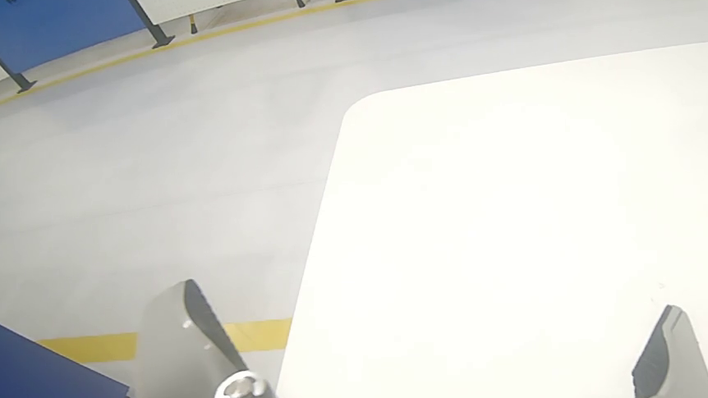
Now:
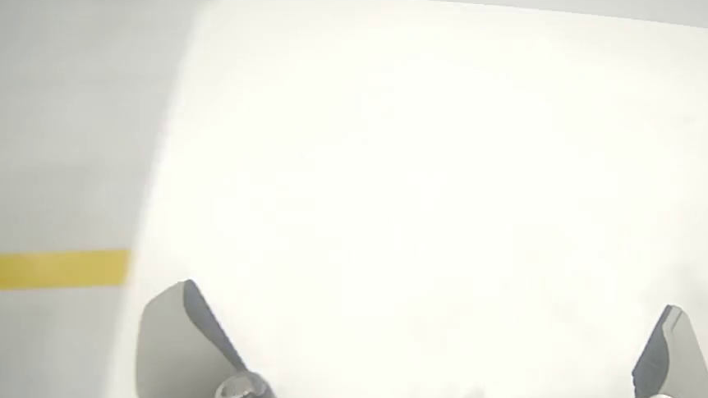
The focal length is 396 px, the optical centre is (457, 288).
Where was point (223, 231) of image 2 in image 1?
[363, 279]
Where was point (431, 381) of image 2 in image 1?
out of view
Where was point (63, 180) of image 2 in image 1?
[248, 267]
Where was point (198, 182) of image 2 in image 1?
[344, 242]
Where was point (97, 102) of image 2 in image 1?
[273, 204]
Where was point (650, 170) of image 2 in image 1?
out of view
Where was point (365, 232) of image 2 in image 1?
[482, 270]
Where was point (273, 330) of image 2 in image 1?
[402, 360]
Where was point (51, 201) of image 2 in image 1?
[239, 283]
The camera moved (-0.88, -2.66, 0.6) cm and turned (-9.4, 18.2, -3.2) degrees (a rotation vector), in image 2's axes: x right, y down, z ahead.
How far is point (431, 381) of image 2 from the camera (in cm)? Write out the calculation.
Match in image 1: out of view, so can't triangulate
Depth by eye: about 27.0 cm
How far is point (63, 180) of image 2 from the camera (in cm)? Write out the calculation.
Match in image 1: (248, 267)
Lens distortion: too large to triangulate
Depth by eye: about 106.9 cm
